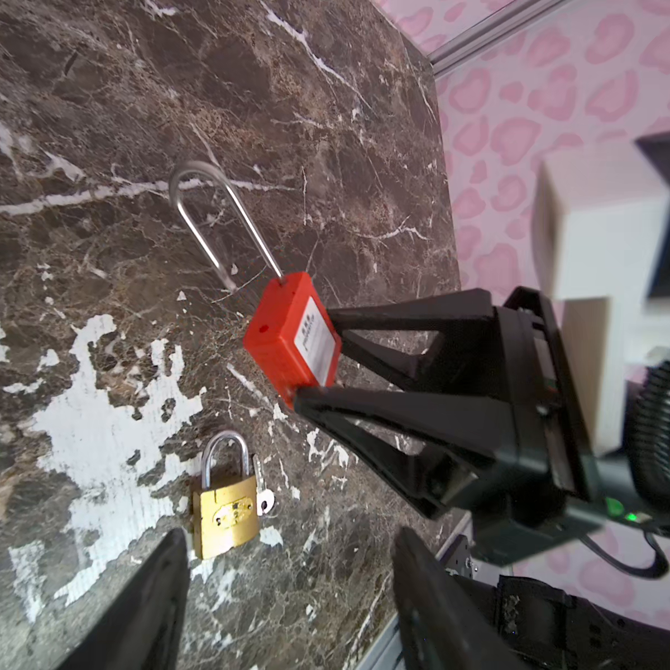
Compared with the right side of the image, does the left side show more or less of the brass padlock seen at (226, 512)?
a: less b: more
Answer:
b: more
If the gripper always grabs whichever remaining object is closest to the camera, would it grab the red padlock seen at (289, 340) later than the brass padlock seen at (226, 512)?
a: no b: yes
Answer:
a: no
